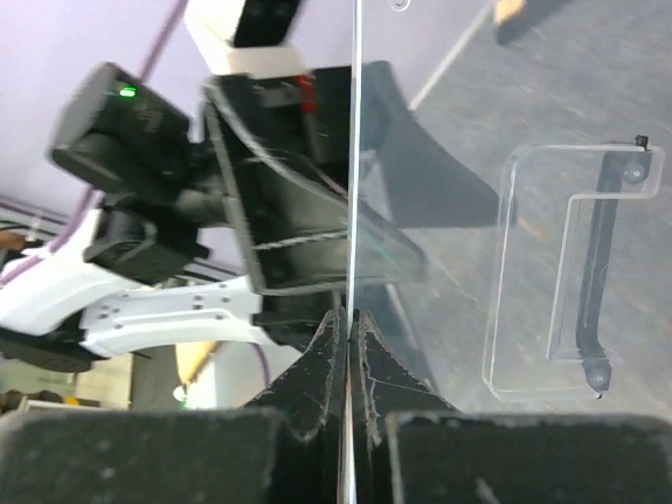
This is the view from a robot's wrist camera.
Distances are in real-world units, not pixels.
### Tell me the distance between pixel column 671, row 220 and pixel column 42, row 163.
~73.5 centimetres

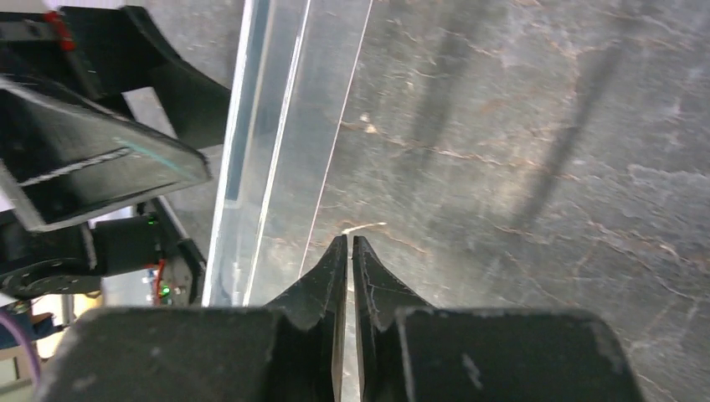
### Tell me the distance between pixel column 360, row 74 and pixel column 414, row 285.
~11.2 centimetres

